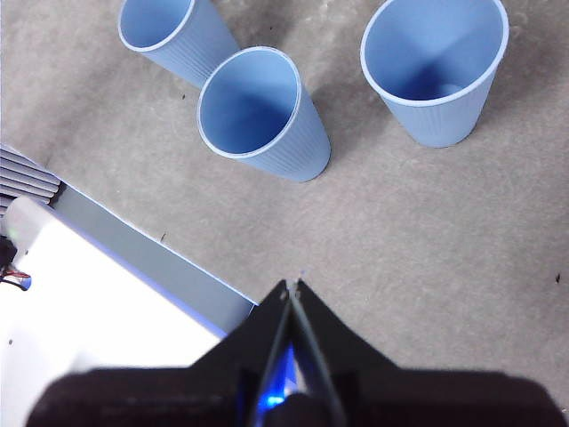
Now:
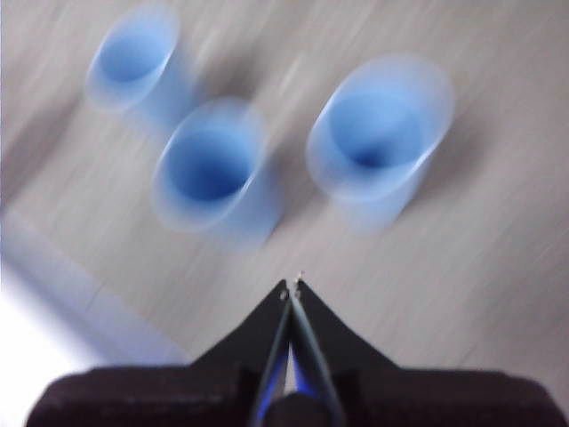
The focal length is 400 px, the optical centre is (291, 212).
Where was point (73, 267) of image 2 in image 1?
[135, 215]
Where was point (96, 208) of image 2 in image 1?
[149, 157]
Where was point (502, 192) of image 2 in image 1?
out of view
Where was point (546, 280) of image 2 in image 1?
out of view
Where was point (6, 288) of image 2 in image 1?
[78, 239]
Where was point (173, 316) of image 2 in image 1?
[233, 256]
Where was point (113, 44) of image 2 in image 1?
out of view
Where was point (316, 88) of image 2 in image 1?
[363, 4]
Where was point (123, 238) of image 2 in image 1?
[178, 185]
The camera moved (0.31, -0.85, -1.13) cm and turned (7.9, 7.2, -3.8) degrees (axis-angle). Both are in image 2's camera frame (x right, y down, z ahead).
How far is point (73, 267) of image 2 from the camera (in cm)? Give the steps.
Same point in image 1: (135, 215)
Lens distortion: small
Corrected for the turn = (135, 215) rotated by (-7.9, -7.2, 3.8) degrees = (70, 260)
Parallax in y = 260 − 267 = -7 px, too small to triangulate
Estimated depth ≈ 43.0 cm
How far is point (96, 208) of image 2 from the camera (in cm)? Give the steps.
Same point in image 1: (149, 157)
Lens distortion: small
Corrected for the turn = (149, 157) rotated by (-7.9, -7.2, 3.8) degrees = (94, 200)
Parallax in y = 200 − 208 = -8 px, too small to triangulate
Estimated depth ≈ 45.1 cm
